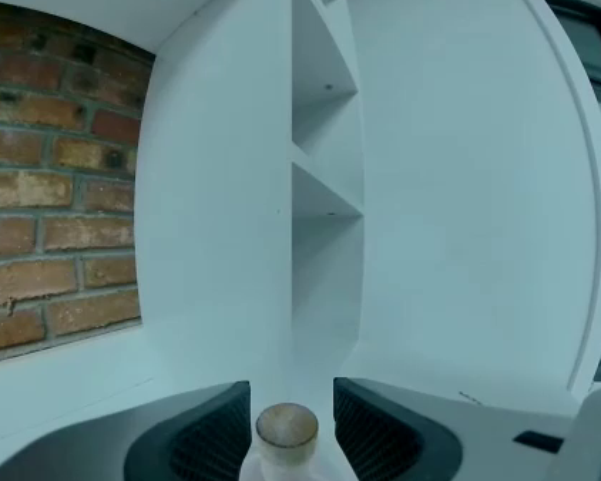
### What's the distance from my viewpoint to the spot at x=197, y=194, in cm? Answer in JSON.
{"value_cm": 17.6}

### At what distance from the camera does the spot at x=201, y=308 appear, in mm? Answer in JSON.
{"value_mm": 171}

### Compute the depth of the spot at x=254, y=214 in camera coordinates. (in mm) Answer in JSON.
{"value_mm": 148}

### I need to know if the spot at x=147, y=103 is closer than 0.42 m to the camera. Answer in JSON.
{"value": true}

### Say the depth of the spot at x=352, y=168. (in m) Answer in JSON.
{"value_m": 0.387}

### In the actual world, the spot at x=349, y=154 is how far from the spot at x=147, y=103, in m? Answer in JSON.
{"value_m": 0.330}

